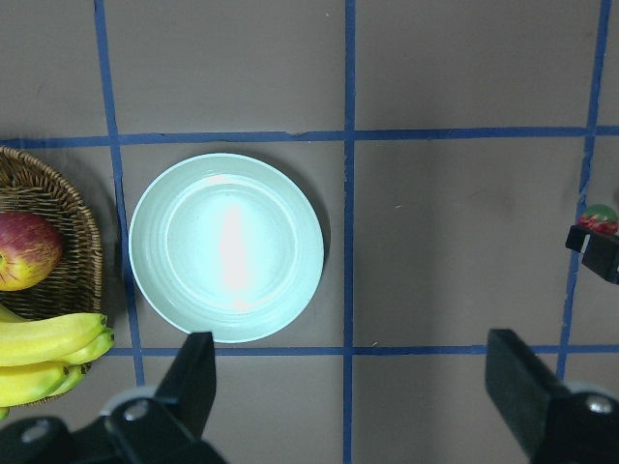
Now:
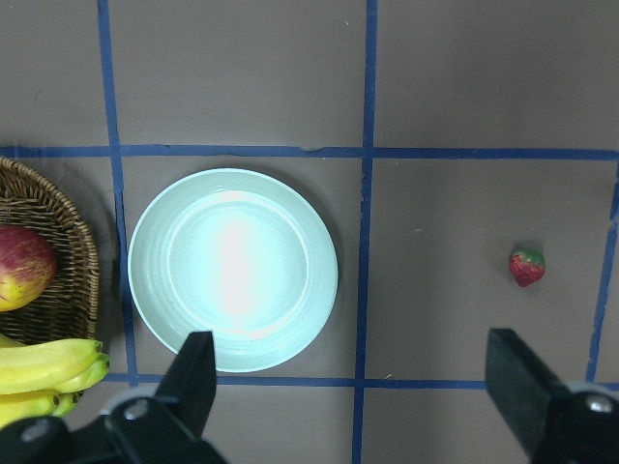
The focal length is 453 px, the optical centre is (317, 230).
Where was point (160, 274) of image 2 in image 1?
[159, 253]
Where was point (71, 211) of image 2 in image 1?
[74, 196]
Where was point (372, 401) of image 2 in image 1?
[361, 368]
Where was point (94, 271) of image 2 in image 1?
[97, 251]
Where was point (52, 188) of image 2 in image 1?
[56, 175]
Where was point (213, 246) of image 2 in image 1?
[207, 226]
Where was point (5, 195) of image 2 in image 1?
[13, 184]
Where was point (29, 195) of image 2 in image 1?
[35, 184]
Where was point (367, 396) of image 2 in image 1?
[355, 363]
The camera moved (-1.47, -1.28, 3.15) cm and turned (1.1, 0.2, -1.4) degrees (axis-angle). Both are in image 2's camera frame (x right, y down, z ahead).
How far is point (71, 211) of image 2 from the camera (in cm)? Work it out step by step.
Match in image 1: (74, 196)
Lens distortion: small
With the camera's turn undone = (74, 196) rotated by (-1.1, -0.2, 1.4) degrees = (73, 199)
Shift in y = 199 - 211 = -12 px
Pixels from centre = 199 - 230 = -31 px
Depth = (focal length * move down - pixels from centre * move ahead) / shift = (453 * (-1.28) - (-31) * 3.15) / (-12) = (-579.84 - (-97.65)) / (-12) = -482.19 / (-12) = 40.2 cm
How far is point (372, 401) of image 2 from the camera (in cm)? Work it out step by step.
Match in image 1: (361, 368)
Lens distortion: small
With the camera's turn undone = (361, 368) rotated by (-1.1, -0.2, 1.4) degrees = (356, 379)
Shift in y = 379 - 401 = -22 px
Pixels from centre = 379 - 230 = 149 px
Depth = (focal length * move down - pixels from centre * move ahead) / shift = (453 * (-1.28) - 149 * 3.15) / (-22) = (-579.84 - 469.35) / (-22) = -1049.19 / (-22) = 47.7 cm
